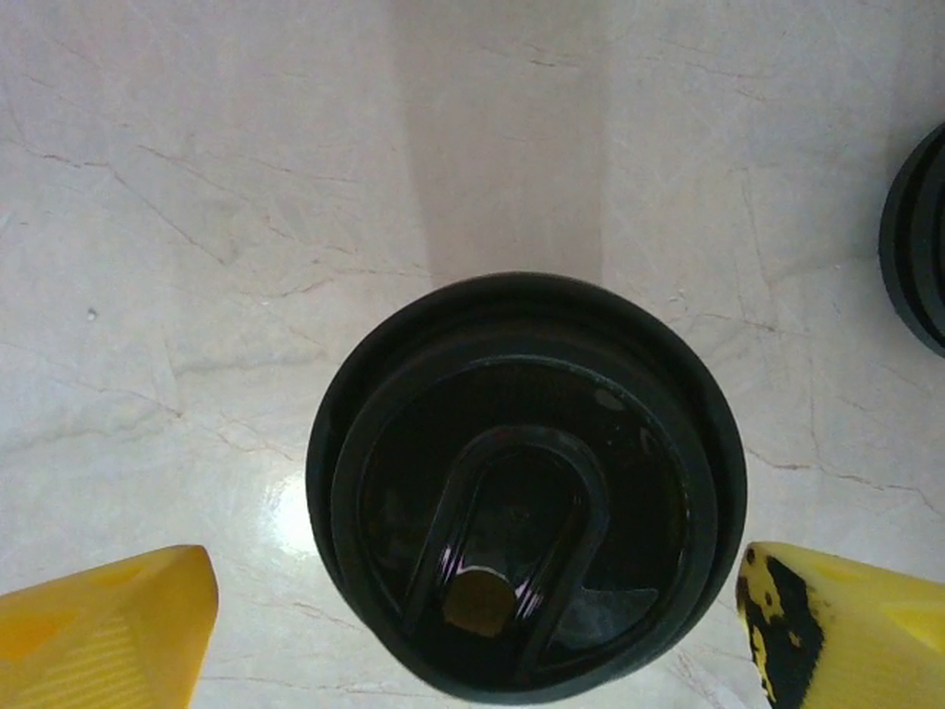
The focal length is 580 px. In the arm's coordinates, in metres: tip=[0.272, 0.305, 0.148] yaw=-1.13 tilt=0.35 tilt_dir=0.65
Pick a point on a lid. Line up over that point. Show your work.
Lid: pixel (526, 480)
Spot straight below the gripper: (482, 526)
Error right in the image ≈ 0.009 m
Error up in the image ≈ 0.009 m
Image right, in the arm's axes = (cos(yaw), sin(yaw)) = (cos(-1.13), sin(-1.13)) = (0.427, -0.904)
Image up, in the arm's axes = (-sin(yaw), cos(yaw)) = (0.904, 0.427)
Move = error right × image right + error up × image up = 0.009 × (0.427, -0.904) + 0.009 × (0.904, 0.427) = (0.012, -0.004) m
New position = tip + move = (0.272, 0.305) + (0.012, -0.004) = (0.284, 0.301) m
Distance to move = √(0.012² + (-0.004)²) = 0.013 m
Already lined up (within 0.02 m)? 0.013 < 0.02, so yes
